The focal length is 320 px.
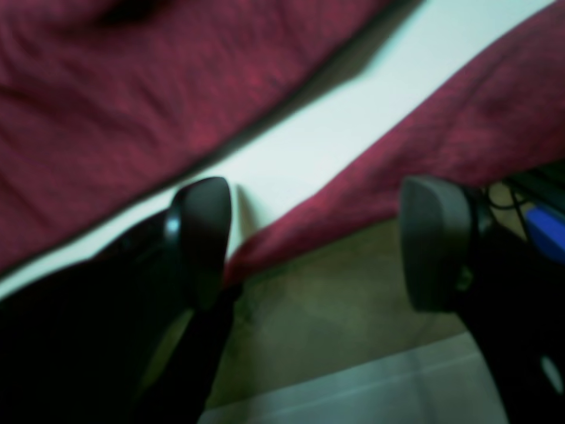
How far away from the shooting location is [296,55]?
9.1 centimetres

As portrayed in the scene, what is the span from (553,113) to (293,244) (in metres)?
0.096

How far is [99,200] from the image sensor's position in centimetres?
12.1

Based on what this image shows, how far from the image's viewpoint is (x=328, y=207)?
113 mm

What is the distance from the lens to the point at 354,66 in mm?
99

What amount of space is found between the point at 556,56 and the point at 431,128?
0.124 ft

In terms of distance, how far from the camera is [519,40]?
0.277 feet

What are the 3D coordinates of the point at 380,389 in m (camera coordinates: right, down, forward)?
(0.368, 0.665, 1.153)

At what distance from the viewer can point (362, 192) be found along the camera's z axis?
0.360 ft

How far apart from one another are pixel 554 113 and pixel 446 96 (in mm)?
33

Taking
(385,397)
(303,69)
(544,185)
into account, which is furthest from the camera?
(385,397)

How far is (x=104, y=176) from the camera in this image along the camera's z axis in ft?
0.382

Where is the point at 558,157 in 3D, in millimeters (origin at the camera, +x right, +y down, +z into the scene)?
(101, -20, 105)

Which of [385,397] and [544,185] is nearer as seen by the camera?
[544,185]

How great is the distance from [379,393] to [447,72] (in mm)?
1315

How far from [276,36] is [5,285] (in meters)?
0.154

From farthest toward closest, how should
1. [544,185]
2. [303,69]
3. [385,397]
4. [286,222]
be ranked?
[385,397], [544,185], [286,222], [303,69]

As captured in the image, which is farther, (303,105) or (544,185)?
(544,185)

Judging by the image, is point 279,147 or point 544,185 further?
point 544,185

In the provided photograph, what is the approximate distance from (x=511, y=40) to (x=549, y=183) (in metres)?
0.245

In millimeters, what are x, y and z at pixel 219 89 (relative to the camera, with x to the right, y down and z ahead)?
(-18, -37, 99)

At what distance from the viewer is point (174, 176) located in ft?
0.380

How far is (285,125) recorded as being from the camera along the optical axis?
0.109 meters
